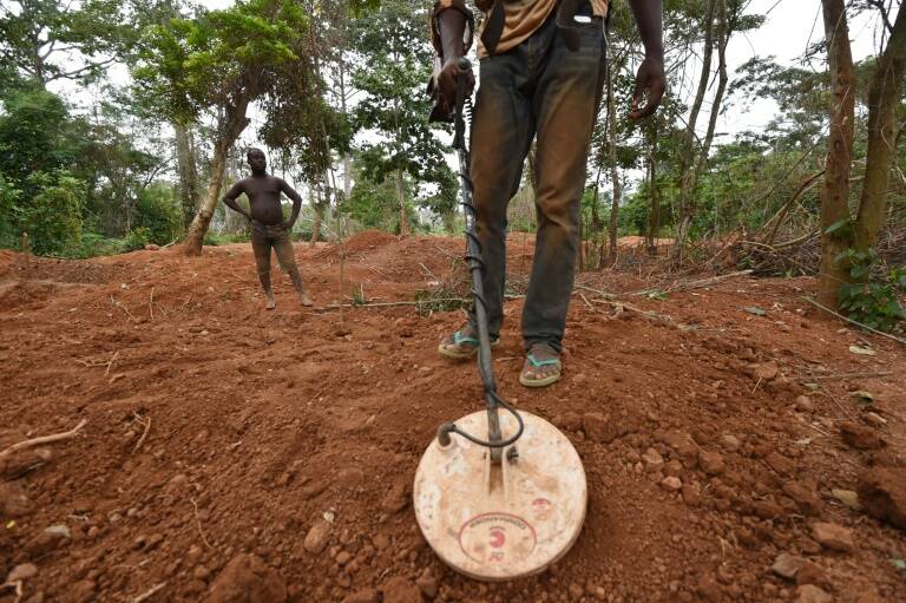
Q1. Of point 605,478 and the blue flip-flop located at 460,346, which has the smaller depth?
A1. Point 605,478.

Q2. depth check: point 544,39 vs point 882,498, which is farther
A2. Point 544,39.

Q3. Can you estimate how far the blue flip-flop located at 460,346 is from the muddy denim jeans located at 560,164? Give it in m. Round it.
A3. ~0.6 metres.

